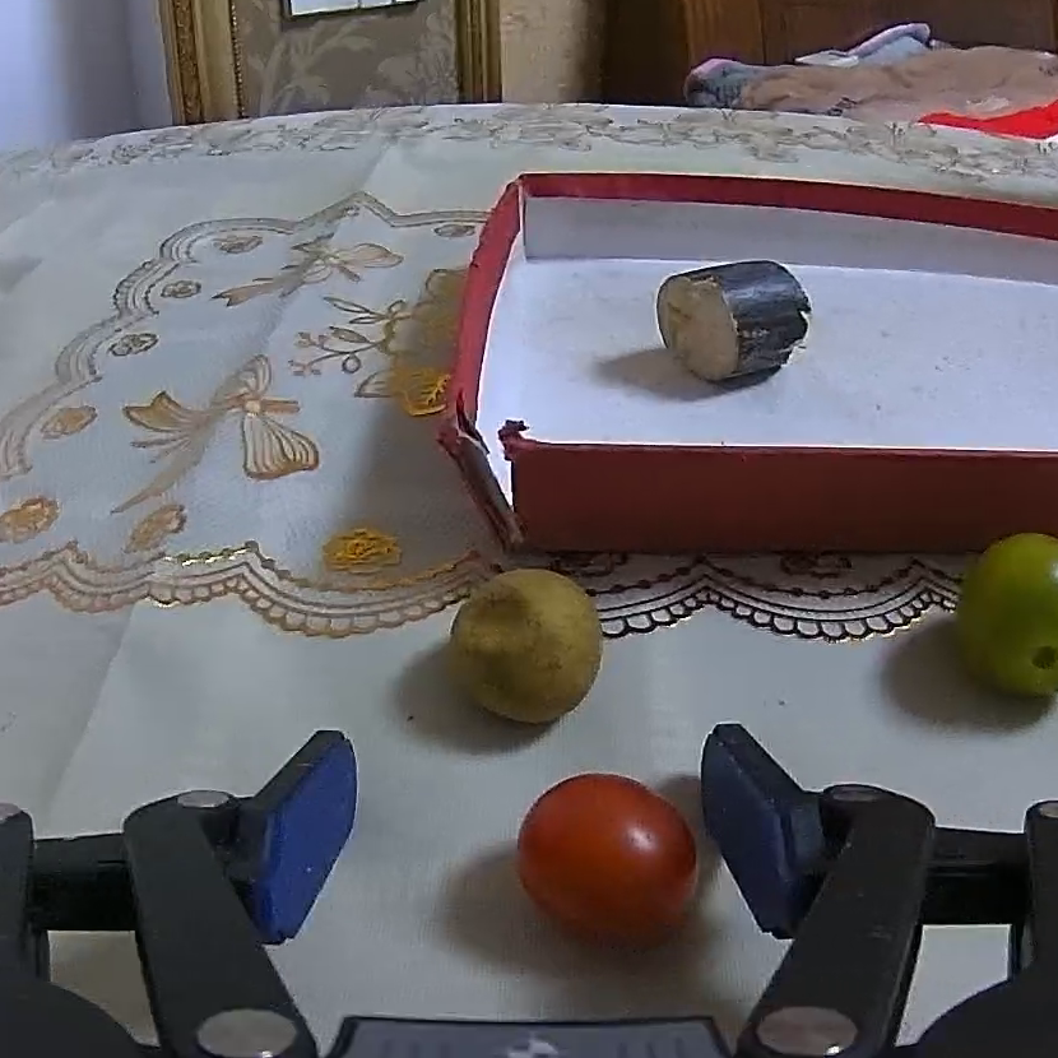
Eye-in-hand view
1. Could a parallel gripper set to 6 cm close around the small red tomato at pixel (604, 853)? Write 1 for yes and 0 for no.
1
2. From the camera, how far is the small red tomato at pixel (604, 853)? Answer in centimeters. Answer in a sentence.
I'd estimate 13.6 cm.
3. In this picture, how far from the camera is the red box? Answer in centimeters. Answer in a sentence.
It's about 28.4 cm away.
